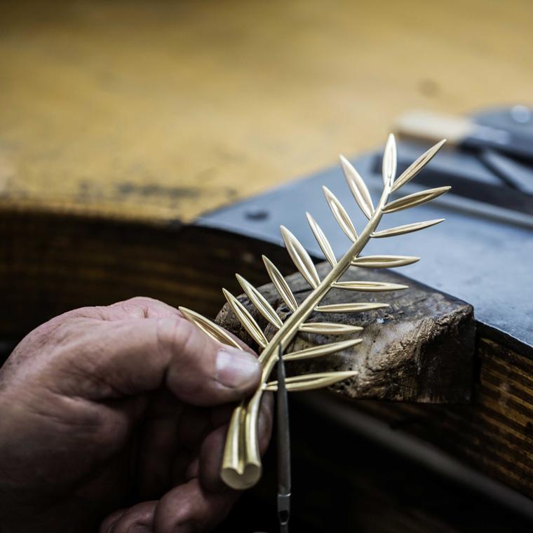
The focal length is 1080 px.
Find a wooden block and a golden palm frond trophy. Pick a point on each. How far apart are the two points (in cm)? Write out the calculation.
Wooden block: at (389, 341), depth: about 36.9 cm
Golden palm frond trophy: at (294, 322), depth: about 36.9 cm
Gap across the image: about 3.3 cm
Depth gap = 36.9 - 36.9 = 0.0 cm
Total distance = sqrt(gap across the image^2 + depth gap^2) = sqrt(3.3^2 + 0.0^2) = 3.3 cm
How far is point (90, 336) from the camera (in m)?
0.344
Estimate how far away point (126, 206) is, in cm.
50.4
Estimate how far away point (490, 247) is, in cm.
45.7
